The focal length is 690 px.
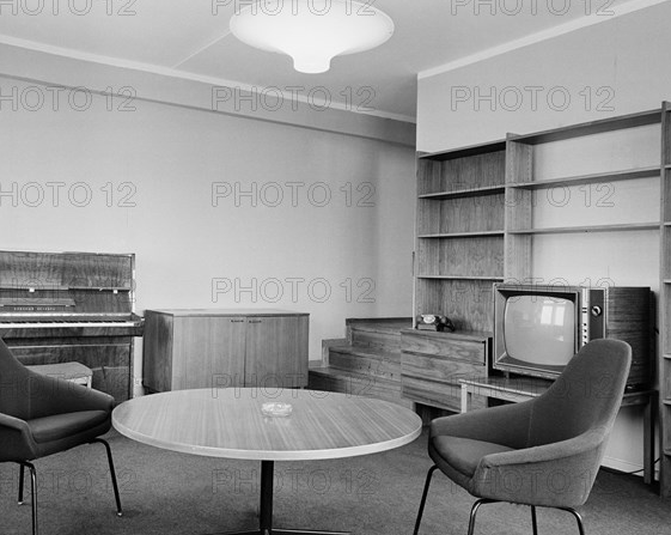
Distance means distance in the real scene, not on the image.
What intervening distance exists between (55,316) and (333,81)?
2976 millimetres

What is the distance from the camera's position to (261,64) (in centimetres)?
555

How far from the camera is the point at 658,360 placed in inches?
149

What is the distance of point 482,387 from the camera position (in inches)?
160

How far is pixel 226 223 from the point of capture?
6.26 m

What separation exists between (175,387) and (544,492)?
3.55 m

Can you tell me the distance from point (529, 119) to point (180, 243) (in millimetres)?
3053

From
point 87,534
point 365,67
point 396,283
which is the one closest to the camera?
point 87,534

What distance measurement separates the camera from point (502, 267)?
4902 mm

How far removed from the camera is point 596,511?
3343 millimetres

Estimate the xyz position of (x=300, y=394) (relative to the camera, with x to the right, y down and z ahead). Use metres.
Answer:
(-0.17, 0.61, 3.30)

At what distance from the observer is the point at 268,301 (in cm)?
650

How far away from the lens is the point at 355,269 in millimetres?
7034

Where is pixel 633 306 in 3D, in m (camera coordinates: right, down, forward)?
(1.62, 0.22, 3.79)

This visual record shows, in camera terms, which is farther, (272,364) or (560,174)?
(272,364)

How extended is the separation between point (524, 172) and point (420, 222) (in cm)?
94

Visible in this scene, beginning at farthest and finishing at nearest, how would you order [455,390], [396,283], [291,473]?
[396,283]
[455,390]
[291,473]

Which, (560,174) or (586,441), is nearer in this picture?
(586,441)

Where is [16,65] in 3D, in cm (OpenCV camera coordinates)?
(-235, -148, 508)

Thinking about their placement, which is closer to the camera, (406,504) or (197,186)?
(406,504)

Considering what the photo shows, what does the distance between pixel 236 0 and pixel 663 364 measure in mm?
3265

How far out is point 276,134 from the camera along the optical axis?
21.5 ft

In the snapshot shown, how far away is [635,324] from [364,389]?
8.27 ft
